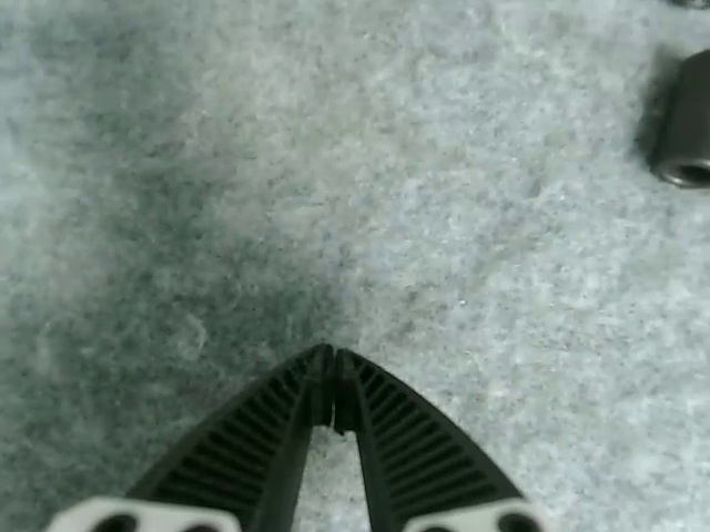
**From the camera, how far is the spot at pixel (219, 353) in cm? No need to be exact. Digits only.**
13

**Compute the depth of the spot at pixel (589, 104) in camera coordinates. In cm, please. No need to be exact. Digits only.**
15

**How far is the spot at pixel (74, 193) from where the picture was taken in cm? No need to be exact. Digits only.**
14

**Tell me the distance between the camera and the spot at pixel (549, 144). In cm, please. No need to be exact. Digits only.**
14

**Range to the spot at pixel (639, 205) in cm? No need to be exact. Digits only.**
14

